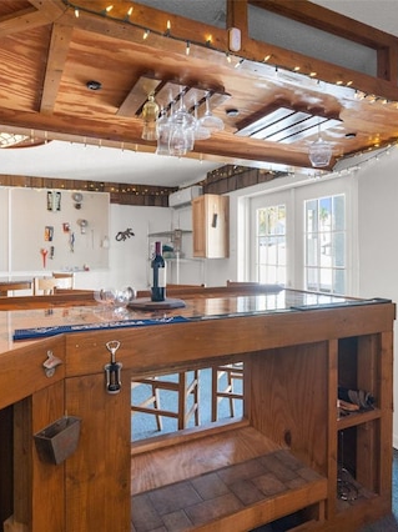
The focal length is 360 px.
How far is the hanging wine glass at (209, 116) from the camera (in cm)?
182.9
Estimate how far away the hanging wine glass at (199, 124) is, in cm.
189.9
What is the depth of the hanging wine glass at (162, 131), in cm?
187.4
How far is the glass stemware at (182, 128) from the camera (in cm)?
183.1
